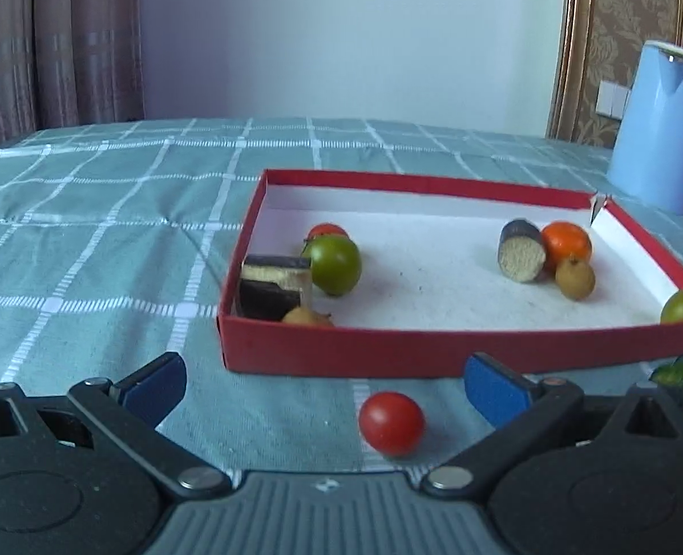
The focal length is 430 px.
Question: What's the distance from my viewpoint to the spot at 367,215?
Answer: 34.2 cm

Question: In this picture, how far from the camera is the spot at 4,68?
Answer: 58.4 cm

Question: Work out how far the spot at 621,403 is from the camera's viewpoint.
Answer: 7.7 cm

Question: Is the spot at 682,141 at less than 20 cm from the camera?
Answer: Nope

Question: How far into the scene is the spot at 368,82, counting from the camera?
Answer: 108.5 cm

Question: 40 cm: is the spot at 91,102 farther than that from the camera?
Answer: Yep

